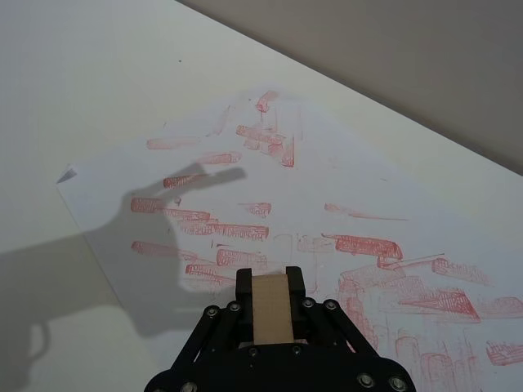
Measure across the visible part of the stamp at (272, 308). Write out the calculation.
Physical size: about 1.7 cm
Opposite edges: (252, 310), (290, 308)
Apparent size = sqrt((290 - 252)^2 + (310 - 308)^2) = 38 px
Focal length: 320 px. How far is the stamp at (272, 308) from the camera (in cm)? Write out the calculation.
Depth = focal length * physical size / apparent size = 320 * 1.7 / 38 = 14.3 cm
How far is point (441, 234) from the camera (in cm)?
21.5
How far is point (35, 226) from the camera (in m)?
0.211
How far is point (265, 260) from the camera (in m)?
0.200
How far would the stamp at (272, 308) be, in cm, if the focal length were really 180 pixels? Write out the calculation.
Depth = focal length * physical size / apparent size = 180 * 1.7 / 38 = 8.1 cm
